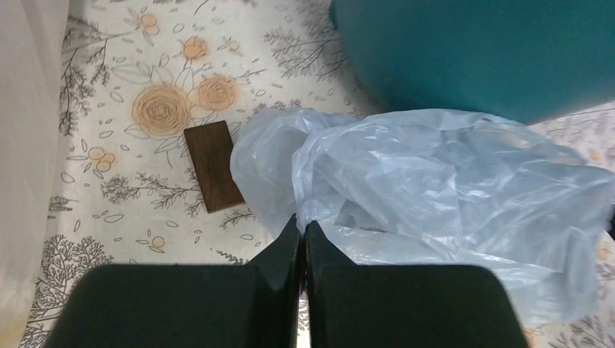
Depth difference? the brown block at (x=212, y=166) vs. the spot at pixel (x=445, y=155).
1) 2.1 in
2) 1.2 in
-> 2)
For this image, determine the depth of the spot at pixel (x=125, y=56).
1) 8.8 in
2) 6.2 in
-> 1)
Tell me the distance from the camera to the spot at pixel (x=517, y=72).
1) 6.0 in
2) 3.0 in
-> 1)
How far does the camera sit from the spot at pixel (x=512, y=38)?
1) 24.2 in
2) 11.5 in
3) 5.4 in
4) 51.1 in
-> 3)
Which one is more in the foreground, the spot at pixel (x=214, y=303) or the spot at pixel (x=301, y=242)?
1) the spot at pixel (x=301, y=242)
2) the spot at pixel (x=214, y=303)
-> 2)
